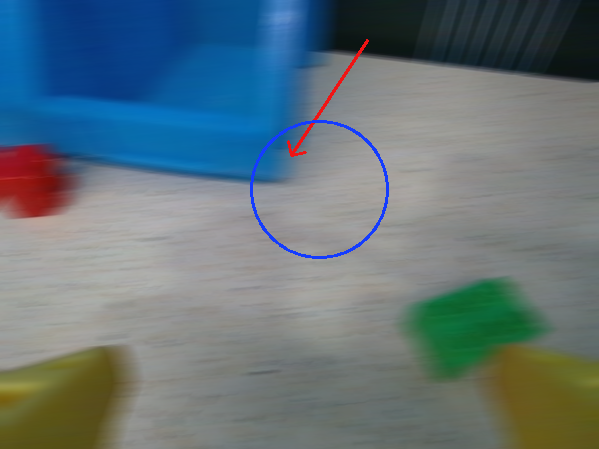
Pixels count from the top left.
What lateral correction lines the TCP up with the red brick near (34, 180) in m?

0.155 metres to the left

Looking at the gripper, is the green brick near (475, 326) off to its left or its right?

right

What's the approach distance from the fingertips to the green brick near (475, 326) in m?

0.059 metres

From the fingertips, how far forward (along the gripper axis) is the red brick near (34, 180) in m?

0.129 metres

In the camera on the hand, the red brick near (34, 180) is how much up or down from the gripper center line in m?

0.005 metres up

